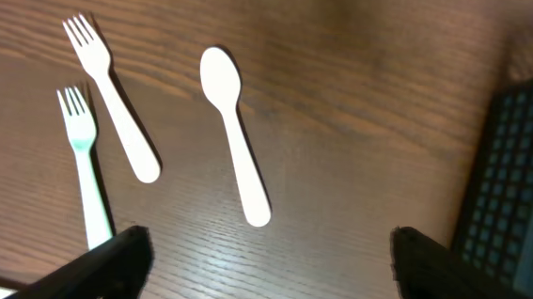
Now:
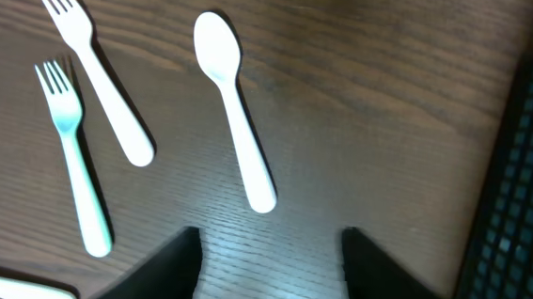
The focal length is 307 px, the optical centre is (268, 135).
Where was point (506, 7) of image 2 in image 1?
[467, 48]
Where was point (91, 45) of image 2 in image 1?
[109, 74]
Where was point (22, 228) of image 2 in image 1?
[31, 241]
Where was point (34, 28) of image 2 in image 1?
[57, 58]
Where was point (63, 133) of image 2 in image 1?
[78, 152]
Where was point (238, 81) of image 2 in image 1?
[238, 107]
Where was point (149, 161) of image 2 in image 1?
[156, 178]
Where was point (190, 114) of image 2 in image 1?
[194, 136]
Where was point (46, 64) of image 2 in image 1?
[67, 89]
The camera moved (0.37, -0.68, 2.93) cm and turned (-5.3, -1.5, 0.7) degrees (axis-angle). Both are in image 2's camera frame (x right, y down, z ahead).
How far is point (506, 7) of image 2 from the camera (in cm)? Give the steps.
In image 1: (467, 48)
Lens distortion: small
With the camera's turn undone = (467, 48) rotated by (5.3, 1.5, -0.7) degrees = (484, 12)
Parallax in x = 484 - 506 = -22 px
Pixels from centre = 484 - 268 = 216 px
Depth = (focal length * move right - pixels from centre * move ahead) / parallax = (307 * 0.37 - 216 * 2.93) / (-22) = (113.59 - 632.88) / (-22) = -519.29 / (-22) = 23.6 cm
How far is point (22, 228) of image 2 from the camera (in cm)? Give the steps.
In image 1: (31, 241)
Lens distortion: small
With the camera's turn undone = (31, 241) rotated by (5.3, 1.5, -0.7) degrees = (51, 211)
Parallax in x = 51 - 22 = 29 px
Pixels from centre = 51 - 268 = -217 px
Depth = (focal length * move right - pixels from centre * move ahead) / parallax = (307 * 0.37 - (-217) * 2.93) / 29 = (113.59 - (-635.81)) / 29 = 749.4 / 29 = 25.8 cm
